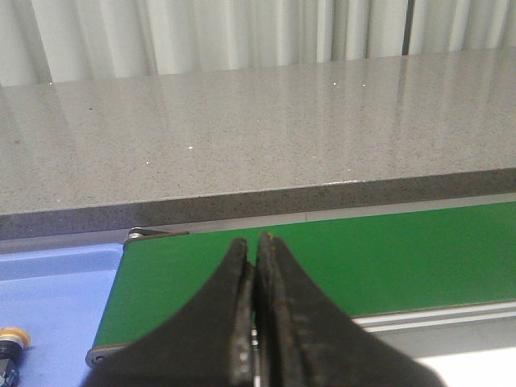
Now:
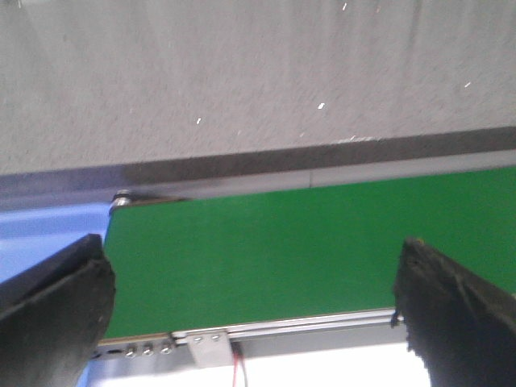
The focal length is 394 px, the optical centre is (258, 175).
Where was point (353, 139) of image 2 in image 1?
[342, 181]
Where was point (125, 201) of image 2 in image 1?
[138, 235]
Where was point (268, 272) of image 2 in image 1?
hidden
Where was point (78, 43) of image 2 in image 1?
[102, 112]
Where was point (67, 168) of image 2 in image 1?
[89, 206]
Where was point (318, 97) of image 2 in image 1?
[311, 150]
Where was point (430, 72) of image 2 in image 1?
[409, 131]
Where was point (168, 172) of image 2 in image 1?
[178, 210]
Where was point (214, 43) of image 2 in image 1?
[222, 111]
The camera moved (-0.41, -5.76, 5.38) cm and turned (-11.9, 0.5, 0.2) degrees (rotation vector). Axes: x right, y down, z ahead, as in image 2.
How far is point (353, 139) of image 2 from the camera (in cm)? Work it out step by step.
Same point in image 1: (342, 181)
Lens distortion: small
Corrected for the turn = (342, 181) rotated by (11.9, -0.5, -0.2) degrees = (340, 98)
Shift in y = 98 - 139 = -41 px
Pixels from centre = 98 - 175 = -77 px
Depth = (focal length * move down - pixels from centre * move ahead) / shift = (394 * (-5.76) - (-77) * 5.38) / (-41) = (-2269.44 - (-414.26)) / (-41) = -1855.18 / (-41) = 45.2 cm
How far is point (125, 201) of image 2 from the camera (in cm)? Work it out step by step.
Same point in image 1: (138, 235)
Lens distortion: small
Corrected for the turn = (138, 235) rotated by (11.9, -0.5, -0.2) degrees = (136, 153)
Shift in y = 153 - 201 = -48 px
Pixels from centre = 153 - 175 = -22 px
Depth = (focal length * move down - pixels from centre * move ahead) / shift = (394 * (-5.76) - (-22) * 5.38) / (-48) = (-2269.44 - (-118.36)) / (-48) = -2151.08 / (-48) = 44.8 cm
